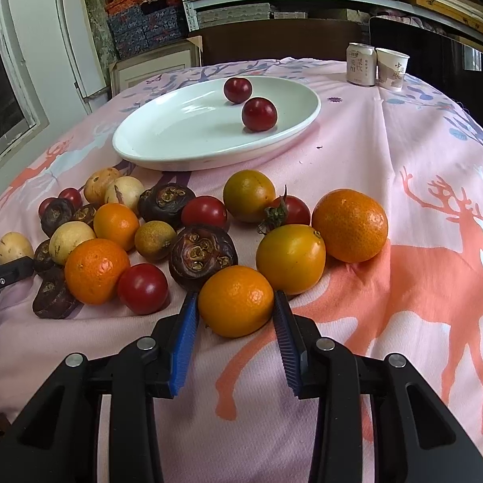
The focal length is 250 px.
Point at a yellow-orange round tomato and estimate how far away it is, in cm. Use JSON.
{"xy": [291, 254], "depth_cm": 11.8}
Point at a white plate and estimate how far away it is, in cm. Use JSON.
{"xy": [187, 129], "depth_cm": 29.3}
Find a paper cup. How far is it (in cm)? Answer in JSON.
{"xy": [391, 63], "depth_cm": 31.5}
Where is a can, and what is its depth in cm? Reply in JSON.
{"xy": [360, 55], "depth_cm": 33.8}
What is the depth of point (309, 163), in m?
0.216
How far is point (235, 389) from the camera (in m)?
0.098
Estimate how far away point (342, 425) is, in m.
0.041
